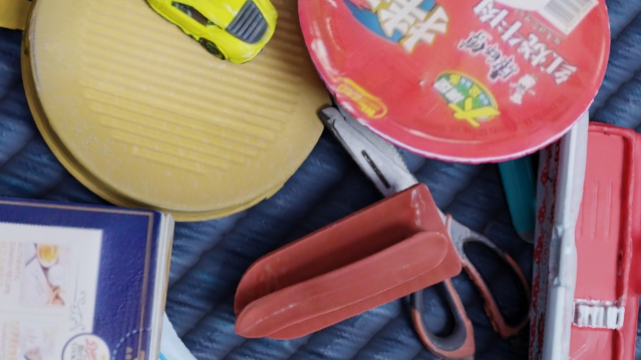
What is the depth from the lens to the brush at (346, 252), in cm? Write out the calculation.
Opposite edges: (234, 312), (445, 226)
True size parallel to the image plane ≈ 14.3 cm
Size in the image = √((445 - 234)² + (312 - 226)²) = 228 px
Focal length ≈ 920 px
Distance from the camera = focal length × true size / size in the image = 920 × 14.3 / 228 = 57.7 cm
